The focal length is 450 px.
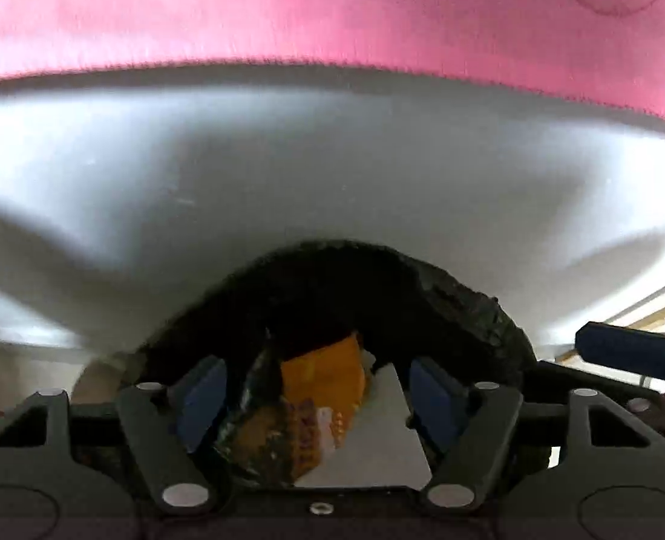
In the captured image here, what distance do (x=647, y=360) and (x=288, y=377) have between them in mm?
275

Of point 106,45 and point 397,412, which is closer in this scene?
point 106,45

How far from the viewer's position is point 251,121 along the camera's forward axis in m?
0.239

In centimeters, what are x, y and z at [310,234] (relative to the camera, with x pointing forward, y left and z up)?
(35.1, 1.7, 2.7)

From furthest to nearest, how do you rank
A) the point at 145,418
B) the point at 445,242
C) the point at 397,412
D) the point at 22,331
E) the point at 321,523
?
the point at 22,331 > the point at 445,242 > the point at 397,412 > the point at 145,418 > the point at 321,523

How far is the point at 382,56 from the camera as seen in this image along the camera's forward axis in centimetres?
14.5

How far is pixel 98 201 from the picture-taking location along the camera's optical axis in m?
0.290

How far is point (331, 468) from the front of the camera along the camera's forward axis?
30.4 centimetres

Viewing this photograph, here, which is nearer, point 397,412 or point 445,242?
point 397,412

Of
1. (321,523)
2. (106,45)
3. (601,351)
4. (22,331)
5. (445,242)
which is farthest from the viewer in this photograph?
(22,331)

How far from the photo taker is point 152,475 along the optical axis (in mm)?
64

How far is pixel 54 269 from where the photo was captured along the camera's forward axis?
37.5cm

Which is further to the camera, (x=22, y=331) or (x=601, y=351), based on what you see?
(x=22, y=331)

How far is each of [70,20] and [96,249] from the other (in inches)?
10.53

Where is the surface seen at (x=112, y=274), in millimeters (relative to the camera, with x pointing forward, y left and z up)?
(392, 208, -6)

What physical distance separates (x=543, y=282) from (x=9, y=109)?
51.8 cm

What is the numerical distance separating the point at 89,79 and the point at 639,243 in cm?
51.3

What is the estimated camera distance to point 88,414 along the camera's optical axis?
0.283ft

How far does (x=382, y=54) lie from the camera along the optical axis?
5.69 inches

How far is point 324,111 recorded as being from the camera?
0.237 metres

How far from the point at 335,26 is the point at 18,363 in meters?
0.705

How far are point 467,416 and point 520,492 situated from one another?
41 millimetres

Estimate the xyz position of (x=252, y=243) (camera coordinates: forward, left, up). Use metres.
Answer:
(0.358, 0.064, 0.021)
